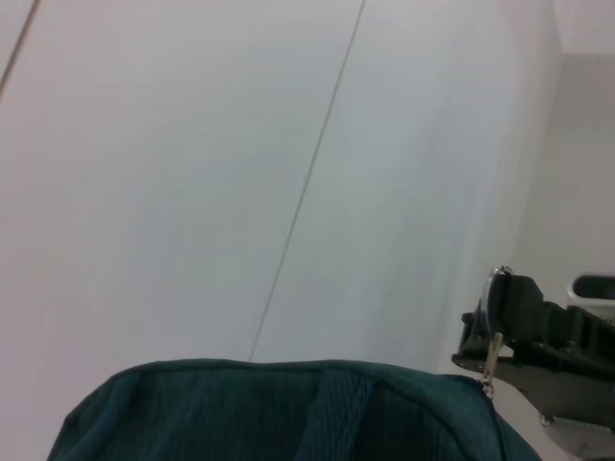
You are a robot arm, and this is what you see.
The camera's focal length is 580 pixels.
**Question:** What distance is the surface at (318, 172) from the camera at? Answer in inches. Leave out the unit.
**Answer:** 28.1

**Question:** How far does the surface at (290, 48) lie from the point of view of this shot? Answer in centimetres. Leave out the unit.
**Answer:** 62.8

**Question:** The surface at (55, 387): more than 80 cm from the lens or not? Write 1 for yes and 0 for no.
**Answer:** 0

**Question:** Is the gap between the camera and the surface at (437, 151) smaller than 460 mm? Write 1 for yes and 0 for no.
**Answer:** 0

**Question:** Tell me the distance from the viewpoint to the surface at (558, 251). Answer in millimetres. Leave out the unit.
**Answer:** 1497

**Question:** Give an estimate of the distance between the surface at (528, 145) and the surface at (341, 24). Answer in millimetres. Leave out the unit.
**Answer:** 909

